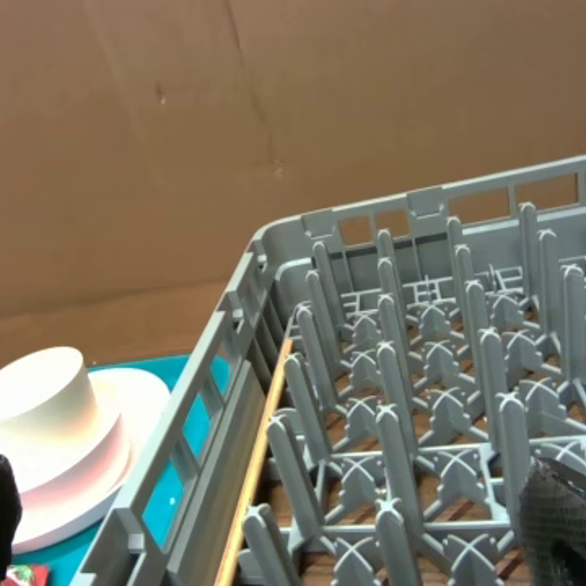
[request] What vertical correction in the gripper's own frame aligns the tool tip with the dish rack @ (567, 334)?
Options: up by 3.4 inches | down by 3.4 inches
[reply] down by 3.4 inches
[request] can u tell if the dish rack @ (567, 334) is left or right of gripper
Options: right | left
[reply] right
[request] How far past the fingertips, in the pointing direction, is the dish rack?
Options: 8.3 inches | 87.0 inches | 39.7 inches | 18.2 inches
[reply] 8.3 inches
